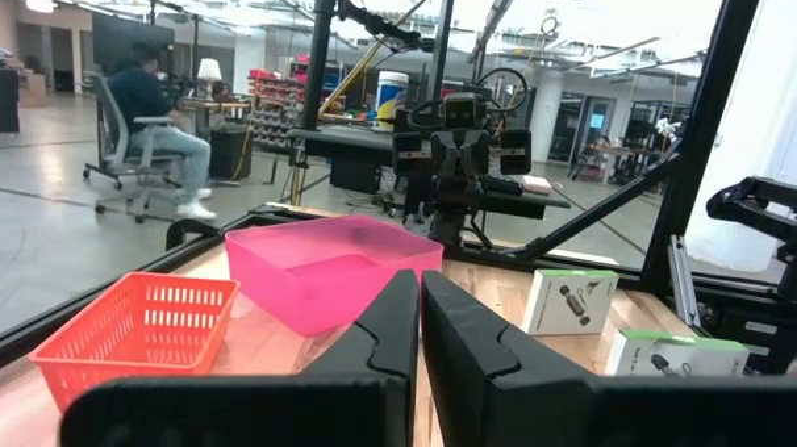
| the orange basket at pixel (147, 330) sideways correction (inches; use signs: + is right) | -9.9 |
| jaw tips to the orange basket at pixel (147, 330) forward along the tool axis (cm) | 26.9 |
